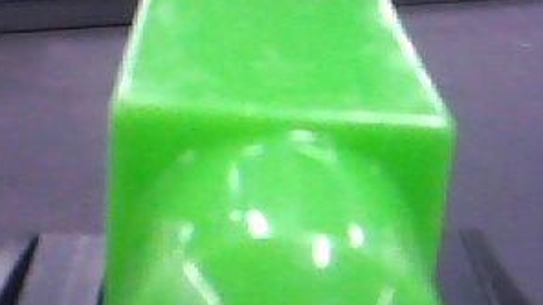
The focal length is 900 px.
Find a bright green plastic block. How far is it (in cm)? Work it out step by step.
Location: (279, 164)
Endpoints: (107, 246), (441, 246)
Size in pixels = 441 - 107 = 334 px
Real size ≈ 3.4 cm
Depth = focal length · real size / size in pixels = 900 · 3.4 / 334 = 9.2 cm
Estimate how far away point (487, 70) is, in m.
1.005
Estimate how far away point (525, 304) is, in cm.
10.5
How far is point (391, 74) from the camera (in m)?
0.105
